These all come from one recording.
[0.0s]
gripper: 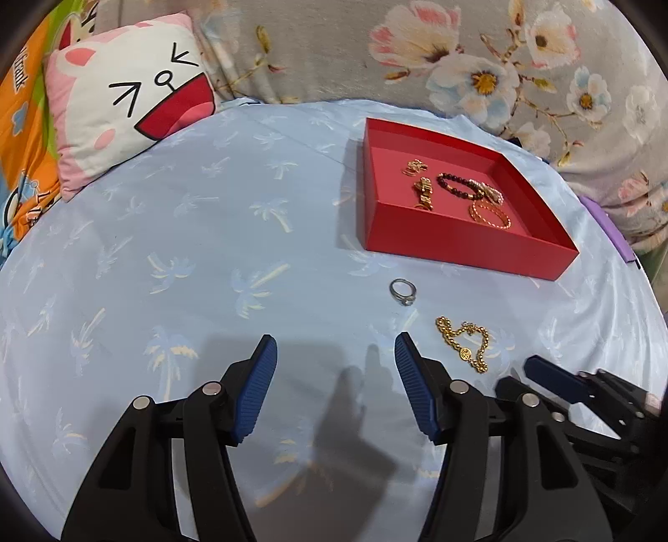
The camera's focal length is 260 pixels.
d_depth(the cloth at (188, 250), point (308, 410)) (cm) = 6
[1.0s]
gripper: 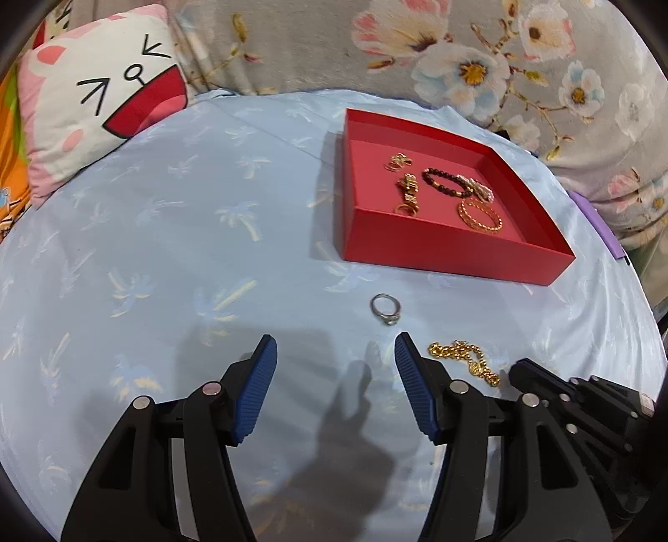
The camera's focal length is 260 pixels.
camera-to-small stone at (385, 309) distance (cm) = 17
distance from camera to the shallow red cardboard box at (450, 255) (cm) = 18
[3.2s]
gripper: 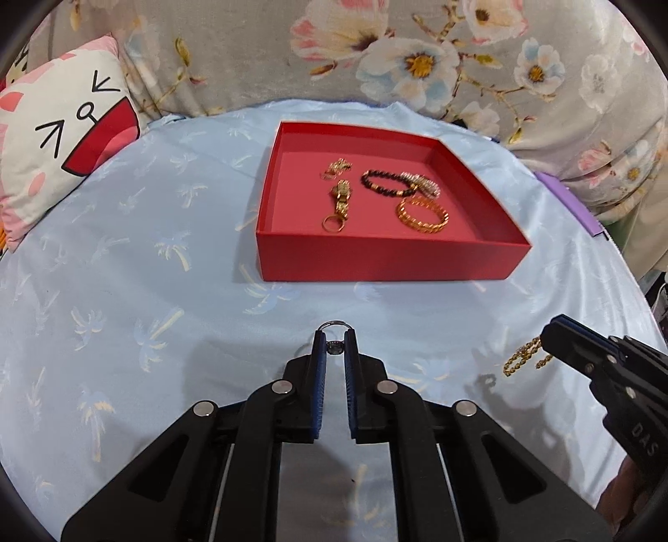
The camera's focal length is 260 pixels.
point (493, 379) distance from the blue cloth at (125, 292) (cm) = 30
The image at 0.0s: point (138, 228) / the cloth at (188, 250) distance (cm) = 8
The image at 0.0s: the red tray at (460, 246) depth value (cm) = 20
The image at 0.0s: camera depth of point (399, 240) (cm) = 20
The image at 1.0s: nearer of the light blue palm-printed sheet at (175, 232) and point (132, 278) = point (132, 278)
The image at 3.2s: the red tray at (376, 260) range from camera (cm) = 18
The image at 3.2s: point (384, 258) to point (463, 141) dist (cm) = 41
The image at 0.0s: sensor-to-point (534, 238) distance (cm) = 18
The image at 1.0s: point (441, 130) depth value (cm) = 31
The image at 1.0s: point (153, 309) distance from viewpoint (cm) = 14
